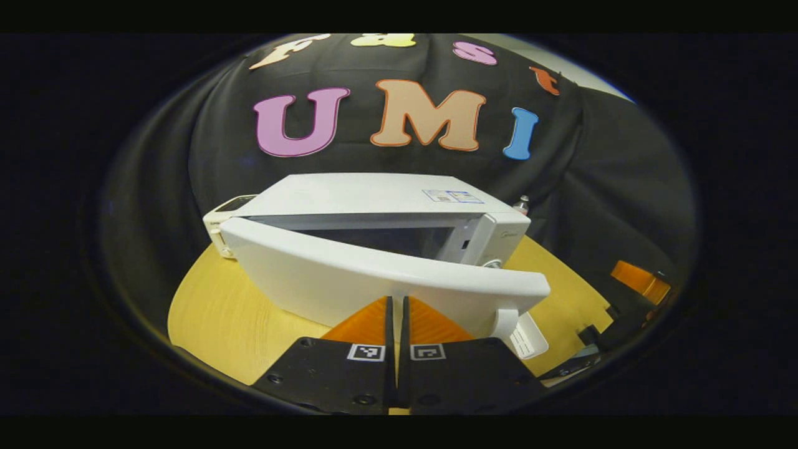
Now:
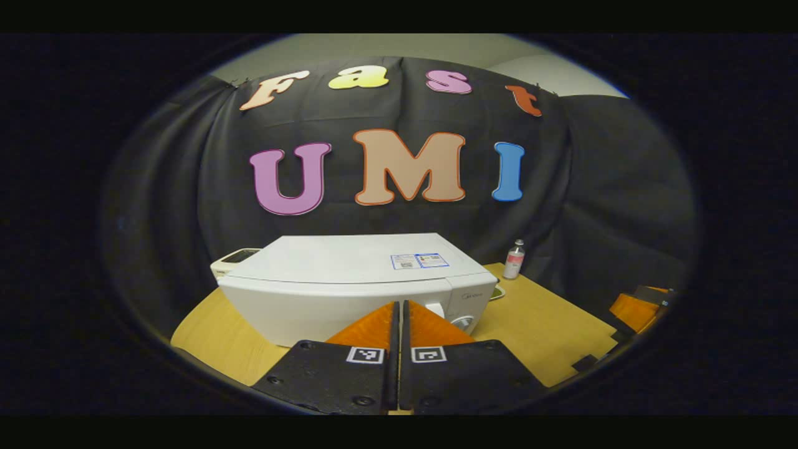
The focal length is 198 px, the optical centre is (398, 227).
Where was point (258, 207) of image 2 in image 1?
[257, 152]
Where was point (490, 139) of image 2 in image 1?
[509, 103]
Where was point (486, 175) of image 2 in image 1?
[499, 134]
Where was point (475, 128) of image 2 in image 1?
[496, 92]
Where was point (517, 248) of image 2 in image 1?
[522, 204]
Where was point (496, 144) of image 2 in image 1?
[514, 109]
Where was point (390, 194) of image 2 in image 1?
[407, 137]
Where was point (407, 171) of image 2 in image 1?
[426, 119]
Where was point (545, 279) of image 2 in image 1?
[538, 242]
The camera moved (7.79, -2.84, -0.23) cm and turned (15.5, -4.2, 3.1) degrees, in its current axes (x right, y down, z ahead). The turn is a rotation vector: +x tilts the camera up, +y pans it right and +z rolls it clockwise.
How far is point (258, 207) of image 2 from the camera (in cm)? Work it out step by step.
In image 1: (257, 152)
Lens distortion: too large to triangulate
Depth by eye ≈ 55.3 cm
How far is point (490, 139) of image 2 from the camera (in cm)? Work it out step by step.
In image 1: (509, 103)
Lens distortion: too large to triangulate
Depth by eye ≈ 57.8 cm
